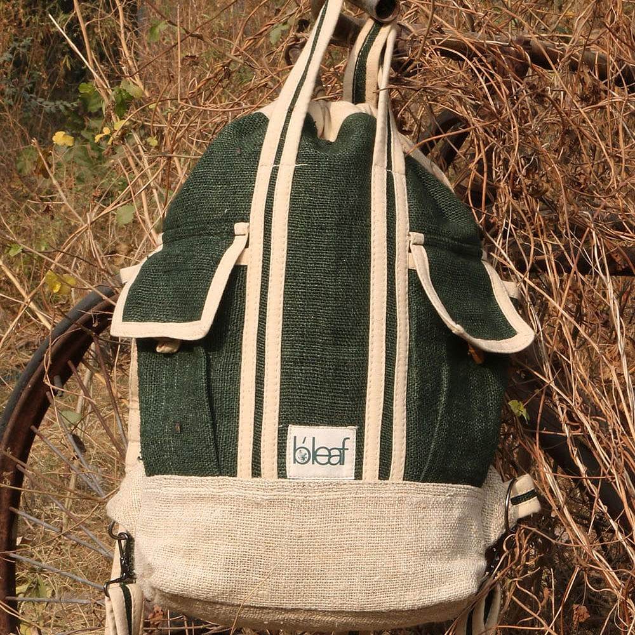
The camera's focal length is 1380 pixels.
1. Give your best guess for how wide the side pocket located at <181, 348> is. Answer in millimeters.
108 mm.
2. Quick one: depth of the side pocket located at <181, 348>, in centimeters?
114.4 cm.
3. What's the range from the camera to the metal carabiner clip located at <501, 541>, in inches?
49.8 in.
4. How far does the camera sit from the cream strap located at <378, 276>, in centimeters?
113.4 cm.
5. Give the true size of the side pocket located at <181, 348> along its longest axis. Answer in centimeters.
19.5 cm.
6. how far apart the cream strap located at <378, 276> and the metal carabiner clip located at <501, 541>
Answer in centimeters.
29.9 cm.
